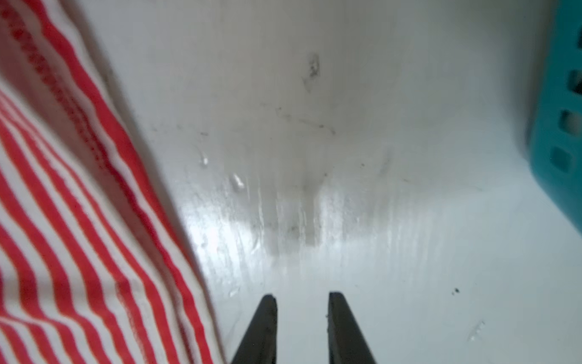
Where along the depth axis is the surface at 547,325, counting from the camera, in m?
approx. 0.158 m
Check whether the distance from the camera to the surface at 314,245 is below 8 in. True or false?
true
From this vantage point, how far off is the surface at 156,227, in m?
approx. 0.105 m
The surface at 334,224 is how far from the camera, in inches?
approx. 4.5 in
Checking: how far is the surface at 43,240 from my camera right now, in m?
approx. 0.101 m
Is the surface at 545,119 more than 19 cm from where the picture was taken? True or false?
false
